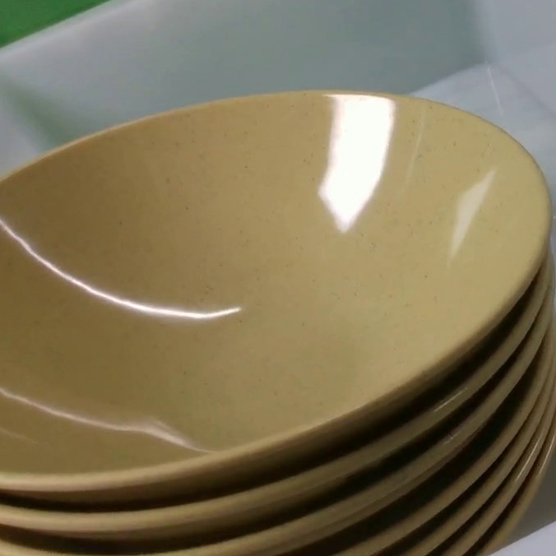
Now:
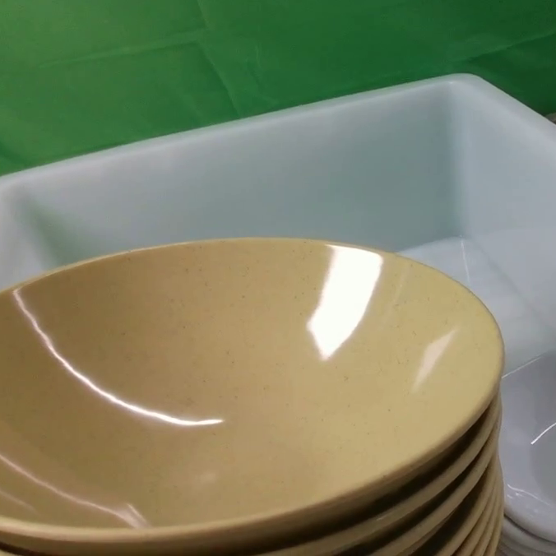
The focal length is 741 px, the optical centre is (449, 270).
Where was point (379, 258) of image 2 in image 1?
[391, 104]
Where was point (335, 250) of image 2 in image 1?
[339, 100]
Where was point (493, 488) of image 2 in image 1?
[553, 357]
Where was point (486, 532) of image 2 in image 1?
[551, 405]
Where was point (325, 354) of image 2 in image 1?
[346, 220]
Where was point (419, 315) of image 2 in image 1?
[447, 164]
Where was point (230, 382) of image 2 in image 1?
[248, 264]
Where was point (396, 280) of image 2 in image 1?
[415, 127]
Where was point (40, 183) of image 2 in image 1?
[16, 63]
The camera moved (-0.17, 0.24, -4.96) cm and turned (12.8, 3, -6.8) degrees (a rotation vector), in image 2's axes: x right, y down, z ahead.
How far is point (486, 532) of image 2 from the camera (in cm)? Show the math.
Match in image 1: (551, 405)
Lens distortion: small
Corrected for the turn = (551, 405) rotated by (-12.8, -3, 6.8) degrees = (489, 595)
Parallax in y = 595 - 532 = 63 px
Pixels from centre = 595 - 270 = 325 px
Depth = (focal length × move down - pixels from centre × move ahead) / parallax = (741 × 0.24 - 325 × (-4.96)) / 63 = (177.84 - (-1612)) / 63 = 1789.84 / 63 = 28.4 cm
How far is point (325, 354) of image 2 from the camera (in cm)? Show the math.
Match in image 1: (346, 220)
Lens distortion: small
Corrected for the turn = (346, 220) rotated by (-12.8, -3, 6.8) degrees = (302, 372)
Parallax in x = 302 - 325 = -23 px
Pixels from centre = 302 - 449 = -147 px
Depth = (focal length × move right - pixels from centre × move ahead) / parallax = (741 × (-0.17) - (-147) × (-4.96)) / (-23) = (-125.97 - 729.12) / (-23) = -855.09 / (-23) = 37.2 cm
